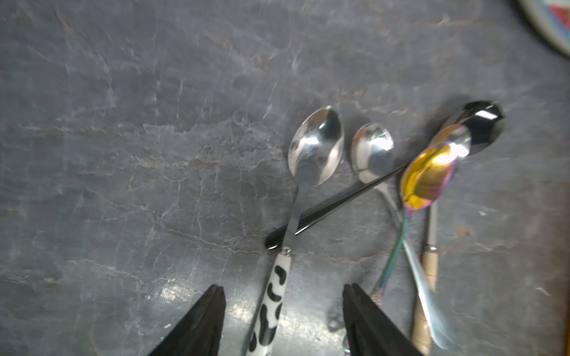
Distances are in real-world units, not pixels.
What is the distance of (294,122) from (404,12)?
0.137 m

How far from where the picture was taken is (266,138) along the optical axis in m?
0.149

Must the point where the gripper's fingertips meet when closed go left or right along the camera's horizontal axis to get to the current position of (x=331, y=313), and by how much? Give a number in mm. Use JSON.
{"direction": "right", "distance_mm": 37}

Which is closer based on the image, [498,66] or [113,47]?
[113,47]

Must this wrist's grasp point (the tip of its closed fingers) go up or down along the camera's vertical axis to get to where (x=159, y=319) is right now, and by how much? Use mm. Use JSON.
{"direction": "down", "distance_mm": 36}

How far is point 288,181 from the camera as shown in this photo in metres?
0.150

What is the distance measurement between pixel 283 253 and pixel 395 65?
172 mm

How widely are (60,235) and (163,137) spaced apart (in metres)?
0.085

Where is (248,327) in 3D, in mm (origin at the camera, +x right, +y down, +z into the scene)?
(-24, 98, 141)

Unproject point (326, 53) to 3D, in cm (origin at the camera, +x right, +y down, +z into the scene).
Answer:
(3.5, -9.5, 16.0)

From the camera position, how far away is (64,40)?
5.19 inches

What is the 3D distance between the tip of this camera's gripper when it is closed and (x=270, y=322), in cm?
5.1

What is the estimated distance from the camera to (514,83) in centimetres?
18.8

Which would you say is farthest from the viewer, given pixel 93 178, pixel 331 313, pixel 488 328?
pixel 488 328

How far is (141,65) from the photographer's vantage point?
0.138 m

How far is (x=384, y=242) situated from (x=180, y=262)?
6.06 inches

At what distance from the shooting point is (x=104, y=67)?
0.135 meters

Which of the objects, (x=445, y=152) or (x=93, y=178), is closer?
(x=93, y=178)

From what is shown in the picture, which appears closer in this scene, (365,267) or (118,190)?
(118,190)

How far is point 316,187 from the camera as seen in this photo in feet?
0.504

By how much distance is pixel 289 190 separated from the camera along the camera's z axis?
0.150m

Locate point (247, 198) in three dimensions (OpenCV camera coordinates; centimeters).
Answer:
(-2.6, 1.3, 14.5)

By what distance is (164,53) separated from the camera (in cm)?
14.1

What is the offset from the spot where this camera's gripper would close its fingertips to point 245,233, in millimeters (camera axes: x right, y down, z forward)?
(-27, -15, 48)

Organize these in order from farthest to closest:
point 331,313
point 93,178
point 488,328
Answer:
point 488,328, point 331,313, point 93,178

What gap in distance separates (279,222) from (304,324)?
0.241ft

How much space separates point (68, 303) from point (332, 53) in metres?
0.246
